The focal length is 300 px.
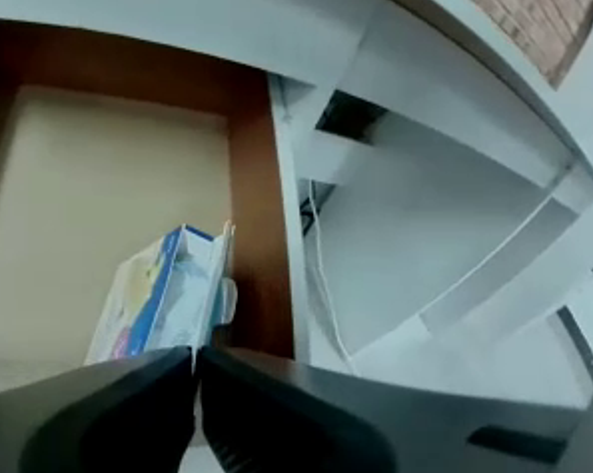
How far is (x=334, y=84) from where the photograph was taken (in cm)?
21.8

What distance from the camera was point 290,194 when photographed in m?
0.229

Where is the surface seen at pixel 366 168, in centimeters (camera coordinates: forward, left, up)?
(86.9, -20.1, 18.6)

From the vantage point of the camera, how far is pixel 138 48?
22.1cm

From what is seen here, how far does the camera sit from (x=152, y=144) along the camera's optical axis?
275 mm

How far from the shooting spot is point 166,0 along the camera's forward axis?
12.9cm

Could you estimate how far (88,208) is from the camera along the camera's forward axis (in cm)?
22.7

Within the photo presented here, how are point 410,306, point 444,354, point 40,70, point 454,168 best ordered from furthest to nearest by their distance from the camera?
1. point 444,354
2. point 410,306
3. point 454,168
4. point 40,70

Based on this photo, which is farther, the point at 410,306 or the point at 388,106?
the point at 410,306

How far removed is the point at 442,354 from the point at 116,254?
1.119 meters

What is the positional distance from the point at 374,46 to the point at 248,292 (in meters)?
0.219

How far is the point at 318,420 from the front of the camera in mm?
67

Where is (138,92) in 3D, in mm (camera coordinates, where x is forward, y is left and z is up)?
(266, 160, 154)

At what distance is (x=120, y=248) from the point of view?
0.238 meters

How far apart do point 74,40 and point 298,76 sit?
20.9 cm

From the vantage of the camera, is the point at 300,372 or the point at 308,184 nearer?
the point at 300,372

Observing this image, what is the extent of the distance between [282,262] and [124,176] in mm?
172

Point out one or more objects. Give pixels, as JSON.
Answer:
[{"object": "small box", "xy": [158, 290]}]
